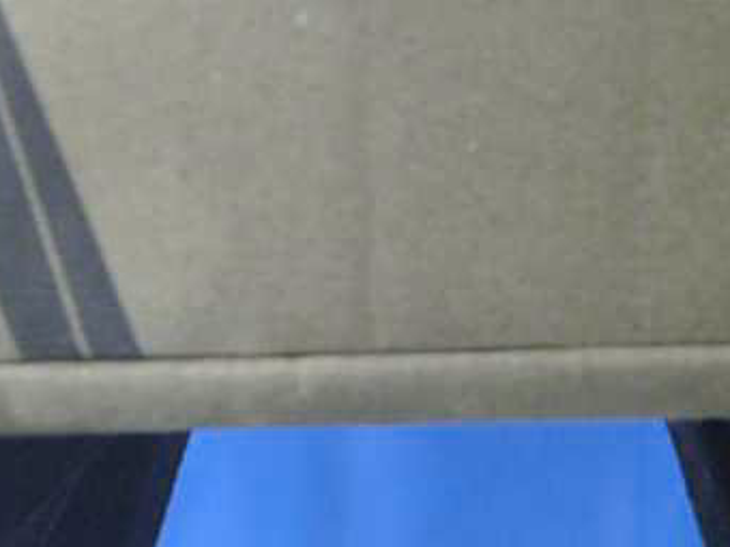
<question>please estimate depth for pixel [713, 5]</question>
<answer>3.1 in</answer>
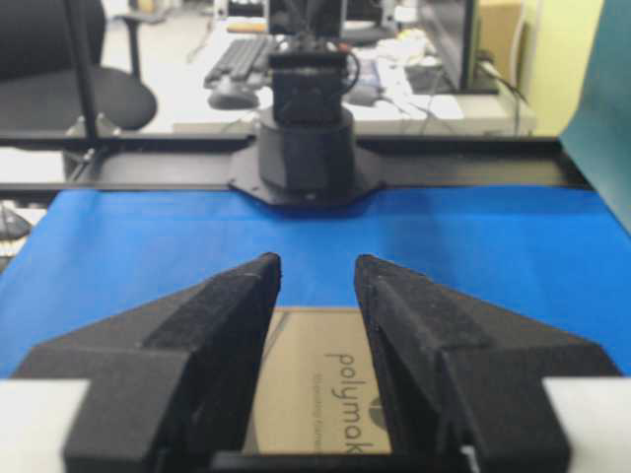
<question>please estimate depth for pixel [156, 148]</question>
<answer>23.3 in</answer>
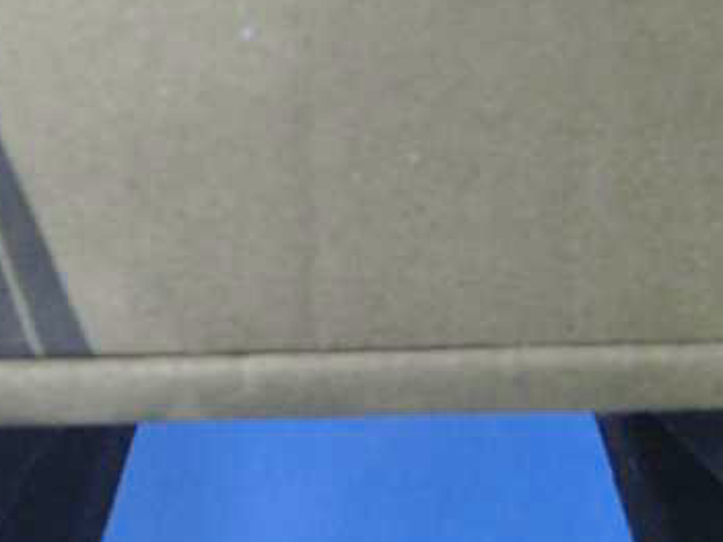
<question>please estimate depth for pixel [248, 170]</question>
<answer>3.2 in</answer>
